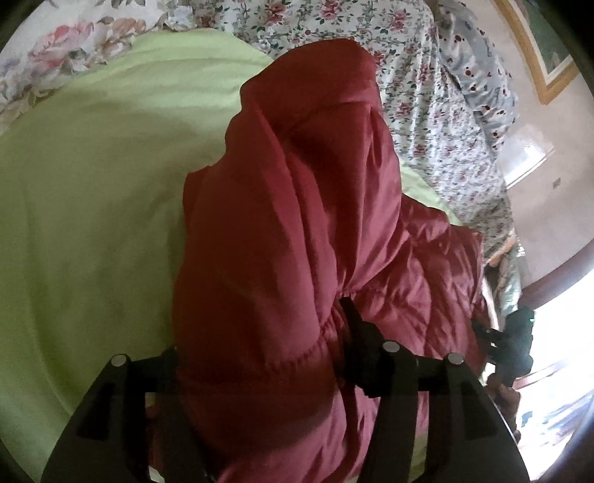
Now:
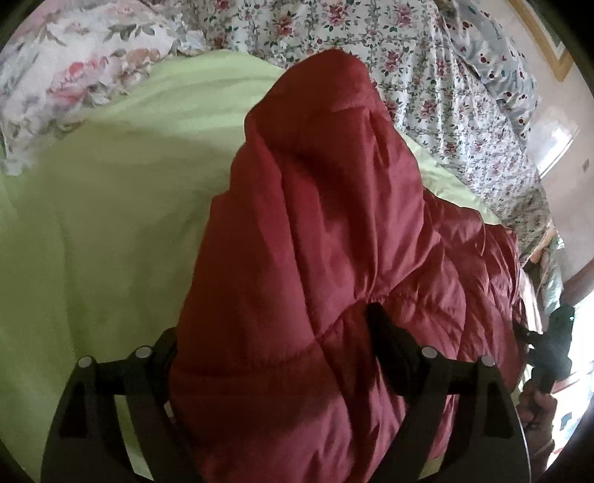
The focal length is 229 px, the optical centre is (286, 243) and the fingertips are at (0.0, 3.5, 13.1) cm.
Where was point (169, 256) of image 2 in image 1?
[138, 236]
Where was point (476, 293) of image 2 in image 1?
[441, 290]
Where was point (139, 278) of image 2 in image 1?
[106, 259]
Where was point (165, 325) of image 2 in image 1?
[134, 310]
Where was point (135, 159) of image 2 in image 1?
[107, 131]
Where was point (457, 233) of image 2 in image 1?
[424, 231]
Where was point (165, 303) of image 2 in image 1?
[134, 286]
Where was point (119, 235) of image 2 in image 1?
[86, 211]
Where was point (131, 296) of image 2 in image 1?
[97, 278]
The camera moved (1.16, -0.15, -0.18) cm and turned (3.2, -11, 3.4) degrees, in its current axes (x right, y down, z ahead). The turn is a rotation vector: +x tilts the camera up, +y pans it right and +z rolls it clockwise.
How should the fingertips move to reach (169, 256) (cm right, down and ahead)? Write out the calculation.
In image 1: (138, 236)
Lens distortion: too large to triangulate
Estimated depth ≈ 16.6 cm
Right of the camera ≈ -9.3 cm
Down from the camera ≈ 1.1 cm
Offset = (right, down, depth) - fingertips = (-9.3, 1.1, 16.6) - (0.0, 3.5, 13.1) = (-9.3, -2.4, 3.5) cm
Would closing now pinch that exact spot? no
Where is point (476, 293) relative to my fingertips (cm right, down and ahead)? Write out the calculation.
In image 1: (441, 290)
Lens distortion: too large to triangulate
Estimated depth ≈ 15.7 cm
Right of the camera ≈ 18.0 cm
Down from the camera ≈ 4.8 cm
Offset = (right, down, depth) - fingertips = (18.0, 4.8, 15.7) - (0.0, 3.5, 13.1) = (18.0, 1.3, 2.6) cm
Would closing now pinch that exact spot? no
